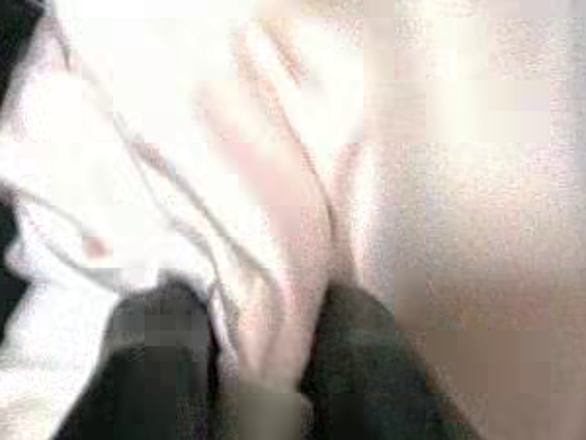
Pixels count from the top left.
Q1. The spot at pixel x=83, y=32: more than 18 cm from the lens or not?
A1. no

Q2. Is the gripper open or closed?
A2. The gripper is partly open, with a gap between its dark fingers.

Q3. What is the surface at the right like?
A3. Plain, pale and beige-pink

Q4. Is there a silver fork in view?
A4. No, there is no silver fork in view.

